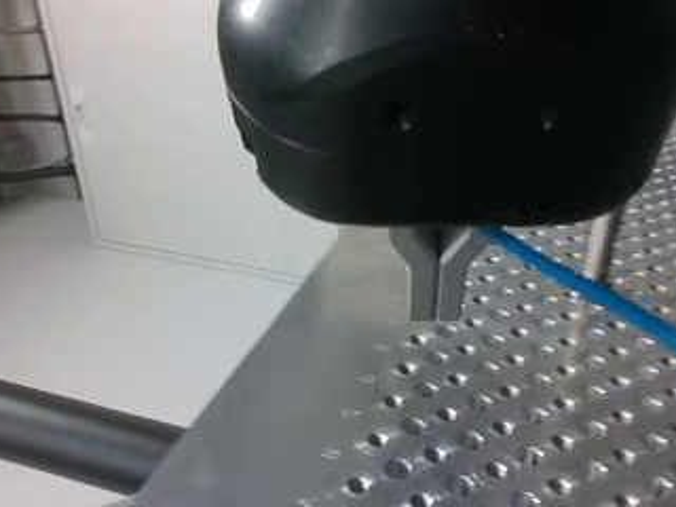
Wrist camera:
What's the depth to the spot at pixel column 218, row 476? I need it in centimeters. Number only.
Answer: 20.2
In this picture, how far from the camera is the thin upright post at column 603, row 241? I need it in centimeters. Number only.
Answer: 28.5
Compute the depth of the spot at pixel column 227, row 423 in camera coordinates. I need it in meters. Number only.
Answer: 0.222
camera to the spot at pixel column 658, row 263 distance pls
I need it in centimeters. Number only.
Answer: 32.3
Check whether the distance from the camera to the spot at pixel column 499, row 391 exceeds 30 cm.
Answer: no
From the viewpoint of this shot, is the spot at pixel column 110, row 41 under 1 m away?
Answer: no
